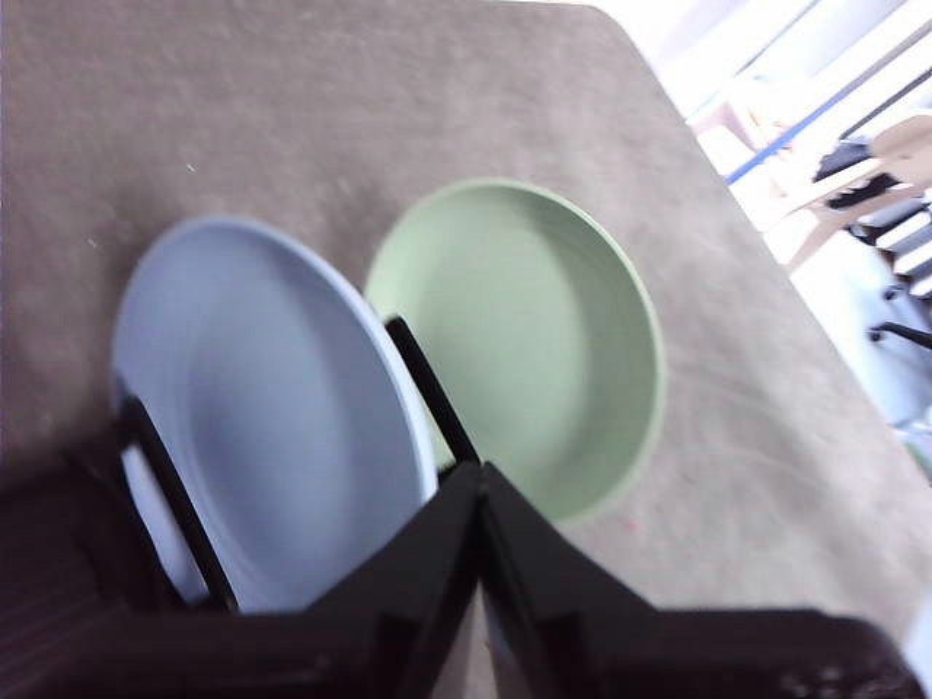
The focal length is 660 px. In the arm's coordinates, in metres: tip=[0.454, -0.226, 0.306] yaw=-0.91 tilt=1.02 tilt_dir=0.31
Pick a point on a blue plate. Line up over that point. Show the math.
Blue plate: pixel (264, 408)
Going straight down, the gripper lands at: (198, 680)
Error right in the image ~ -0.012 m, ignoring height (the point only appears right of the landing spot because of the viewpoint)
Error up in the image ~ 0.100 m
Image right, in the arm's axes = (cos(yaw), sin(yaw)) = (cos(-0.91), sin(-0.91)) = (0.614, -0.790)
Image up, in the arm's axes = (-sin(yaw), cos(yaw)) = (0.790, 0.614)
Move = error right * image right + error up * image up = -0.012 * (0.614, -0.790) + 0.100 * (0.790, 0.614) = (0.072, 0.071) m
Goal = tip + move = (0.454, -0.226) + (0.072, 0.071) = (0.526, -0.155) m
Length of the move = sqrt(0.072**2 + 0.071**2) = 0.101 m
Lined up before the move (within 0.02 m)? 0.101 >= 0.02, so no
